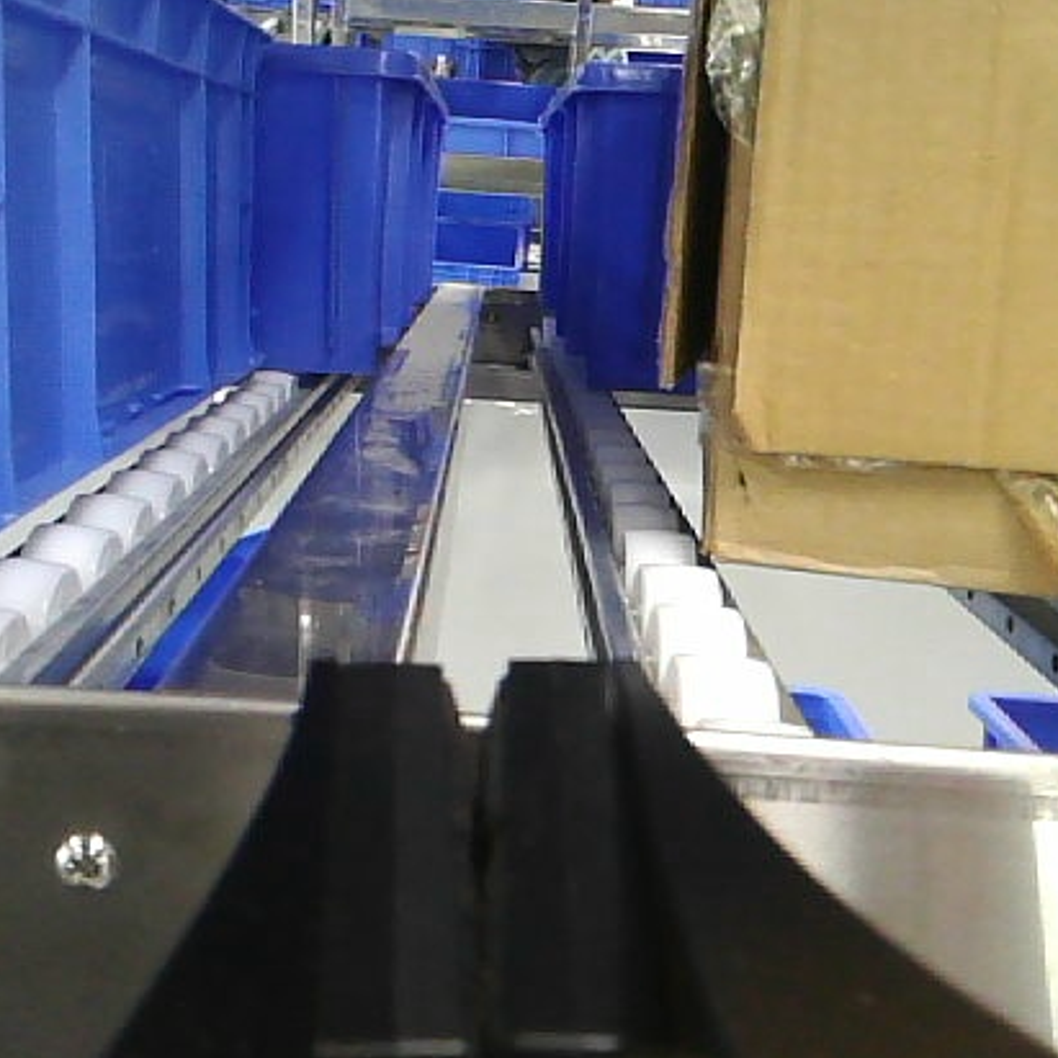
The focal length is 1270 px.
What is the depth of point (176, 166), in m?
0.504
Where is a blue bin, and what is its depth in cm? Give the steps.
Location: (351, 117)
Edges: (338, 371), (353, 49)
Size in the image = √((353 − 338)² + (371 − 49)²) = 322 px
Actual size ≈ 16.7 cm
Distance from the camera = focal length × actual size ÷ size in the image = 1270 × 16.7 ÷ 322 = 65.9 cm
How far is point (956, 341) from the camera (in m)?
0.345
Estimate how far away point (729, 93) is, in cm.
35.0
